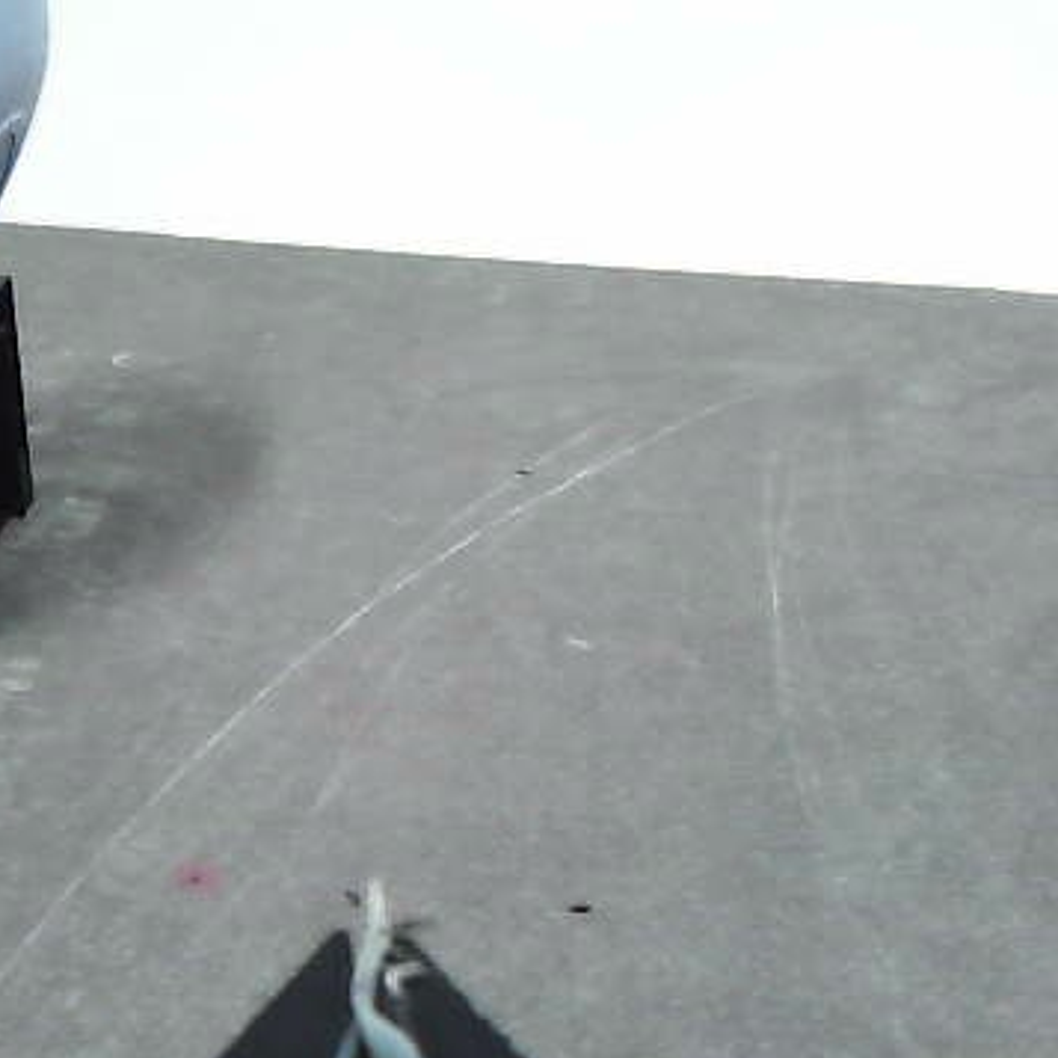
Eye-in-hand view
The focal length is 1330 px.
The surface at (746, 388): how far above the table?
0 centimetres

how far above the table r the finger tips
11 centimetres

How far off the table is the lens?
21 centimetres

